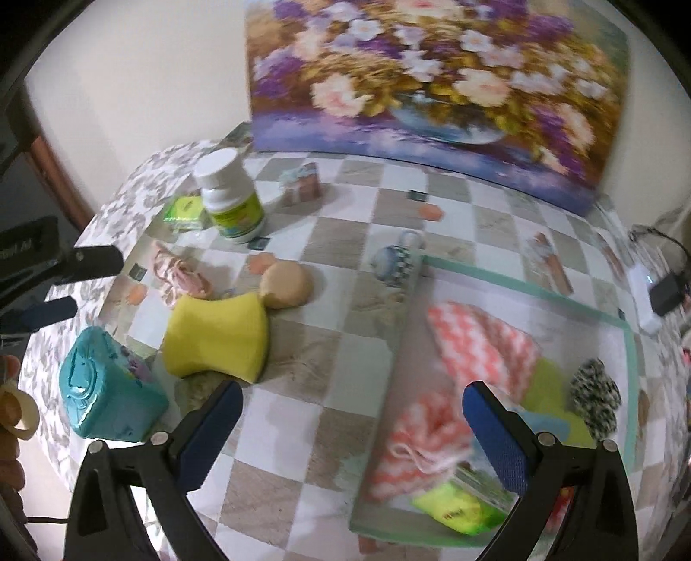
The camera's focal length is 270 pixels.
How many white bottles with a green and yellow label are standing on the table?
There is one white bottle.
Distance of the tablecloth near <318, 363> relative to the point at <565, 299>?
about 10 inches
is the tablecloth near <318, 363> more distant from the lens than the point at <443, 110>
no
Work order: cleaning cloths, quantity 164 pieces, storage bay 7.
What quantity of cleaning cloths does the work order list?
164 pieces
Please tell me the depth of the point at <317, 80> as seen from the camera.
about 11 inches
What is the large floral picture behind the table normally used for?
Decorating a room
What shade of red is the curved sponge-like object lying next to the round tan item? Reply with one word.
Yellow
